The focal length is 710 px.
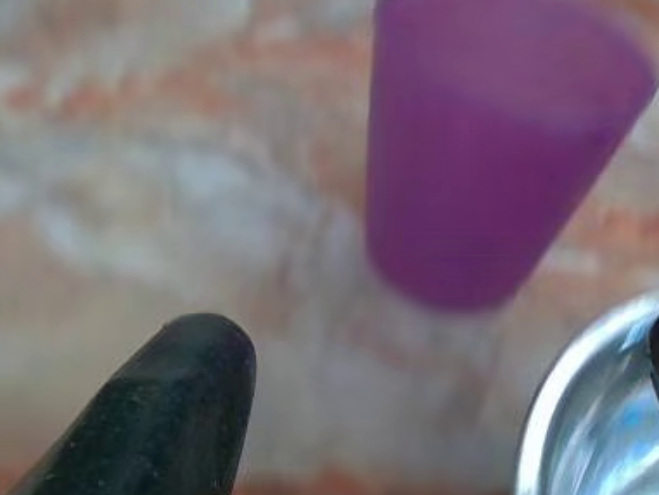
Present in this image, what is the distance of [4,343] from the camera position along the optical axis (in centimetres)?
19.0

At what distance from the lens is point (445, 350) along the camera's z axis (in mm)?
204

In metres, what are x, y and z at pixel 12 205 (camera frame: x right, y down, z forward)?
(-0.096, -0.012, 0.229)

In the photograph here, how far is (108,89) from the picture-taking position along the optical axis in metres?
0.280

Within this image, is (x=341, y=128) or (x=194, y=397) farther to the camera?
(x=341, y=128)

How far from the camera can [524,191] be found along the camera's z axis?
165 millimetres

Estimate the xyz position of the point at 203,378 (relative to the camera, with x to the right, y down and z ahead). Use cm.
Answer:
(-1.4, 1.5, 8.1)

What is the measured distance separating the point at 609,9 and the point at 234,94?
0.251 m

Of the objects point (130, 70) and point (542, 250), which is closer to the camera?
point (542, 250)

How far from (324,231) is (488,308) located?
61 mm

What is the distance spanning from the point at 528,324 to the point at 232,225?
0.100 metres

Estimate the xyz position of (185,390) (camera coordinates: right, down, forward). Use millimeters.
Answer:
(-16, 16, 78)

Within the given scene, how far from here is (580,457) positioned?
14.3 cm

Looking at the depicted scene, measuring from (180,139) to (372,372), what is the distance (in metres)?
0.119

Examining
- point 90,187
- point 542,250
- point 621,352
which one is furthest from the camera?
point 90,187

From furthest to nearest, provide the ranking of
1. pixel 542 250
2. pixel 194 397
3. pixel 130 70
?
pixel 130 70 → pixel 542 250 → pixel 194 397

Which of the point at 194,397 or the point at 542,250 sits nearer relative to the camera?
the point at 194,397

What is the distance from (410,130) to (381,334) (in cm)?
6.5

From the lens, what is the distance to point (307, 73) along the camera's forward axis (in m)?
0.307

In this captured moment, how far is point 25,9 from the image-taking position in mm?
316

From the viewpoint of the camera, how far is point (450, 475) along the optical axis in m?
0.173

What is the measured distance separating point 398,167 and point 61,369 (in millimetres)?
101

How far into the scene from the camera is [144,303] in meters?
0.204
